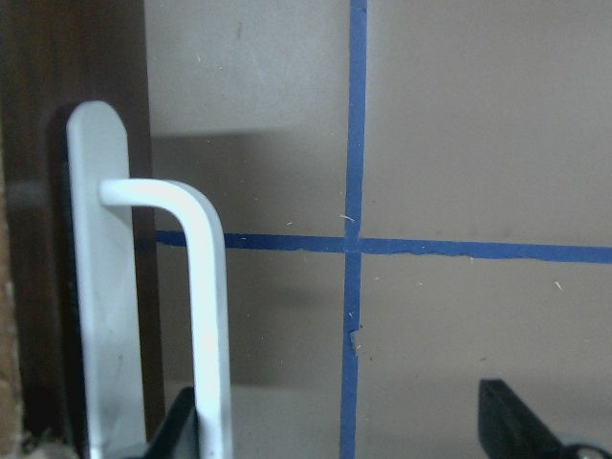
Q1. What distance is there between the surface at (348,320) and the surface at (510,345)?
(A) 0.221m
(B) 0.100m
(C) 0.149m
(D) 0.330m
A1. B

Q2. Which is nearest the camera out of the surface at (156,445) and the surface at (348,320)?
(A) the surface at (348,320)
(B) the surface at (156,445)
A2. B

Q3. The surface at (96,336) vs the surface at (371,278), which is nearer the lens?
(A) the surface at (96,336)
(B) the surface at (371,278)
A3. A

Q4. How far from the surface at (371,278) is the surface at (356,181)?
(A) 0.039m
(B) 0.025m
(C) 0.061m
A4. C

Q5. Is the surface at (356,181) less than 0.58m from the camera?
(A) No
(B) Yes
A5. B

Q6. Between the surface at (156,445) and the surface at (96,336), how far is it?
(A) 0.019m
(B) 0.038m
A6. B

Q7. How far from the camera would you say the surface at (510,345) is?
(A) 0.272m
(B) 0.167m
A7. A

